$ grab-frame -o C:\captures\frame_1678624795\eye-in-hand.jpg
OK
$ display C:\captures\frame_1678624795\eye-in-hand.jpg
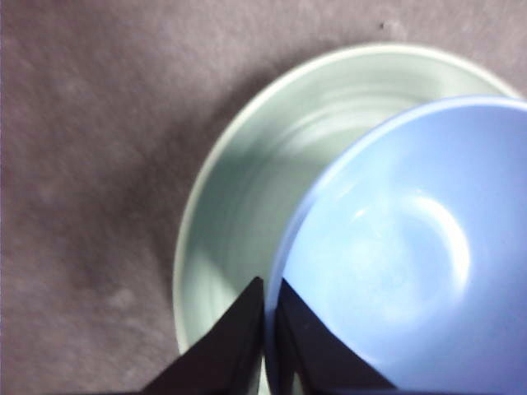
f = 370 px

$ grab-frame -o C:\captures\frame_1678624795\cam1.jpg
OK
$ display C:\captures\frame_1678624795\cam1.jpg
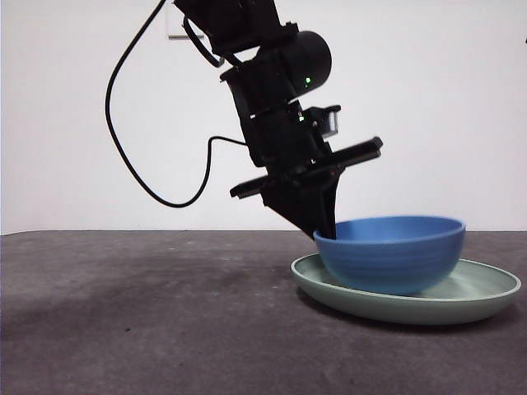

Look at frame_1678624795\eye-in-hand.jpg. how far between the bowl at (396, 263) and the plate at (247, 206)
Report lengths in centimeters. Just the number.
7.0

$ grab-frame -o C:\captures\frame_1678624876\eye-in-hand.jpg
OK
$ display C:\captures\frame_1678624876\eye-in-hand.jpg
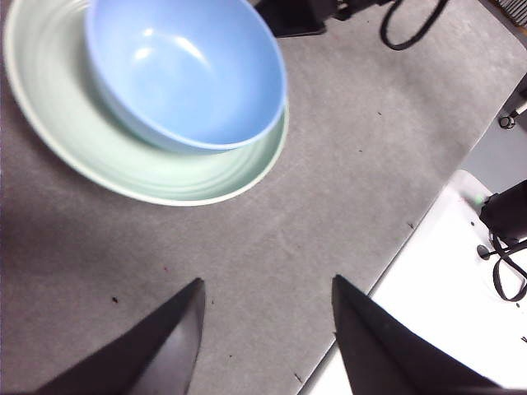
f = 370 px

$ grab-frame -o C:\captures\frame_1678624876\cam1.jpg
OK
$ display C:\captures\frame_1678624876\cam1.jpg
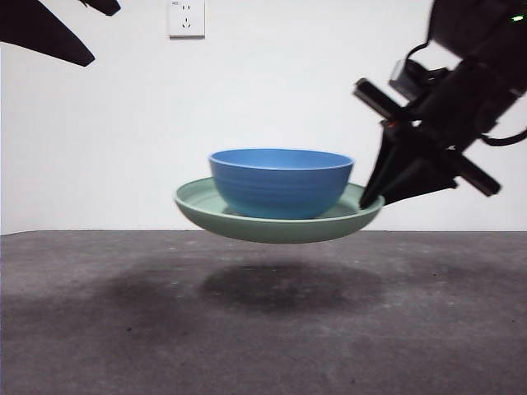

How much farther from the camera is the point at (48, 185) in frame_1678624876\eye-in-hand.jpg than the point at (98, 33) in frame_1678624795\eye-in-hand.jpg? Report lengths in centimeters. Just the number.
13.6

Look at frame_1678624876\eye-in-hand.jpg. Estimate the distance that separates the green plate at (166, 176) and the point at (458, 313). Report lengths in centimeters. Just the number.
33.4

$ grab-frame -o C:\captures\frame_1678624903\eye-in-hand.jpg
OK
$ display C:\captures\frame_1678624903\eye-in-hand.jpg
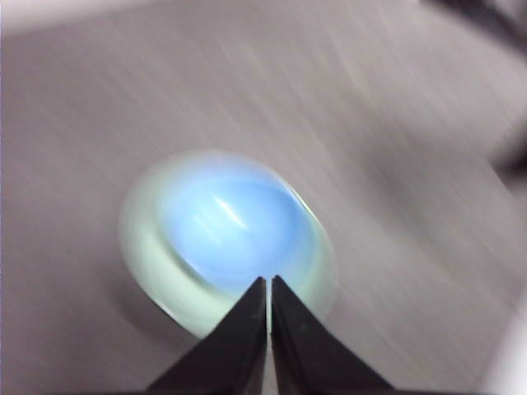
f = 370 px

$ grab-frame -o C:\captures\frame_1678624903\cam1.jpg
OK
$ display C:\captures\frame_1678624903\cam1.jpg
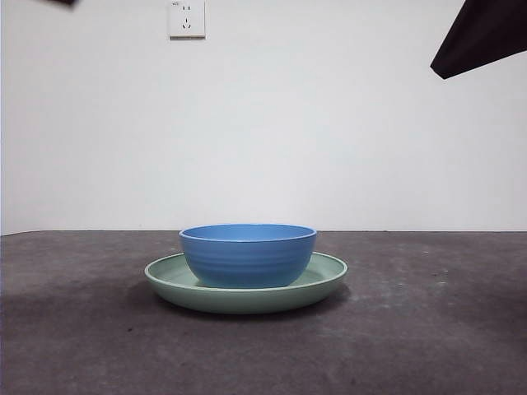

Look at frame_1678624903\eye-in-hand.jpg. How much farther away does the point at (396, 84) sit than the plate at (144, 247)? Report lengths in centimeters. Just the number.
32.7

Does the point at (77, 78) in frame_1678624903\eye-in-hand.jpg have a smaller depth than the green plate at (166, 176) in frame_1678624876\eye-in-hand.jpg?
No.

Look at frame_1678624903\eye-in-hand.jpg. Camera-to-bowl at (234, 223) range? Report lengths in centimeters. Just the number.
42.1

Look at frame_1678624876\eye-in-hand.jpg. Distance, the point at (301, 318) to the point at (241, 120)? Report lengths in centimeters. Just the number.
18.7

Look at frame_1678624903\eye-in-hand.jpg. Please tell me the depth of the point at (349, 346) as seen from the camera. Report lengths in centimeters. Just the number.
36.8

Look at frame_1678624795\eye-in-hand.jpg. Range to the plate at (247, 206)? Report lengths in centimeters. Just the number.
16.0

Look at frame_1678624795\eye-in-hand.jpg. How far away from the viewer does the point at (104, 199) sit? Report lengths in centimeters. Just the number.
15.6

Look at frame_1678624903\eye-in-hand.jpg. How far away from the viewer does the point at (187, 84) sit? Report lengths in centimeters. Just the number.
60.1

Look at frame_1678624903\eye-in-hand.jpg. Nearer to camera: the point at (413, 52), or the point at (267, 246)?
point at (267, 246)

